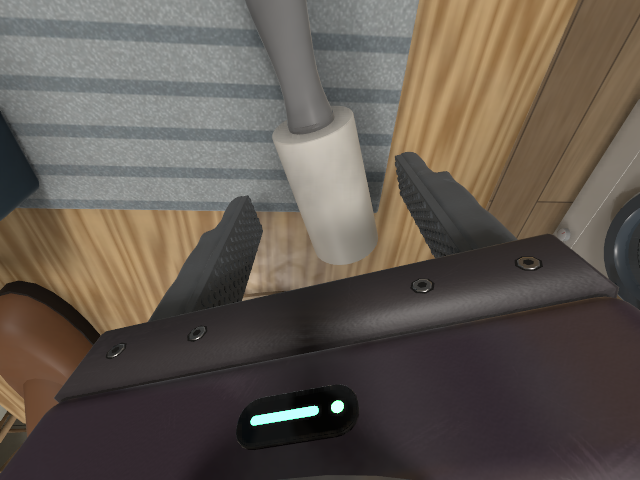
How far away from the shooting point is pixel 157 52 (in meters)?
0.20

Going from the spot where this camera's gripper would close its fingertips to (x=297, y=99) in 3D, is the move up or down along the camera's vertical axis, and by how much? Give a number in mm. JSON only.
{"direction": "up", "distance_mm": 54}

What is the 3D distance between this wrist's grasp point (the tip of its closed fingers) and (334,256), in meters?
0.07

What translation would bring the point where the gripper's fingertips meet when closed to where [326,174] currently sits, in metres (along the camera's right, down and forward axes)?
(0.001, -0.014, 0.014)

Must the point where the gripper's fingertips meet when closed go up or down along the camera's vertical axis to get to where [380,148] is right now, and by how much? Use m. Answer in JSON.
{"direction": "up", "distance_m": 0.043}

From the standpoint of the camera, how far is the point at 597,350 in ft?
0.15

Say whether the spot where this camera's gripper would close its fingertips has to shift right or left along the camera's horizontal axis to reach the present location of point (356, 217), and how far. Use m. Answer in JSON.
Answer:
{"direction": "right", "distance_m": 0.022}

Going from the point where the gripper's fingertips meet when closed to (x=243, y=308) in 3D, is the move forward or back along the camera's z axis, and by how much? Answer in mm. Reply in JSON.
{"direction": "back", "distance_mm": 106}

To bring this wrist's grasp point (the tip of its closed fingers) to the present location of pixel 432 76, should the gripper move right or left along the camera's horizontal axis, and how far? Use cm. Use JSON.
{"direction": "right", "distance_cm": 7.2}

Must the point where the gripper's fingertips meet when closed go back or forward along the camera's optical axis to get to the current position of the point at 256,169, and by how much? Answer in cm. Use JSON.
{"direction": "forward", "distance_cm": 6.7}

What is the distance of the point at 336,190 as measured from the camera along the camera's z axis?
0.677 feet

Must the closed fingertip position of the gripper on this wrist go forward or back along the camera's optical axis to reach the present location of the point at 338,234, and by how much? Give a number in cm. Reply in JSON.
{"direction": "forward", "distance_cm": 4.4}

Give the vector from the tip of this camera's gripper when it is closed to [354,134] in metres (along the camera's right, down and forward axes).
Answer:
(0.018, -0.039, 0.015)

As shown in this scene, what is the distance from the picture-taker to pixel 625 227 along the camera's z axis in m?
1.05

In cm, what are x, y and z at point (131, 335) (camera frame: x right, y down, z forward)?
(-4.6, 2.3, 8.1)

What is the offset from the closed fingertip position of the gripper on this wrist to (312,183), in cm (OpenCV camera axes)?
(-0.7, -1.0, 1.9)

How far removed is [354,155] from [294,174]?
0.04 m

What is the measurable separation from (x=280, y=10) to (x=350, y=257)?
15.4cm

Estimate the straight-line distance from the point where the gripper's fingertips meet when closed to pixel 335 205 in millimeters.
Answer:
30

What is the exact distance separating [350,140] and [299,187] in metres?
0.04
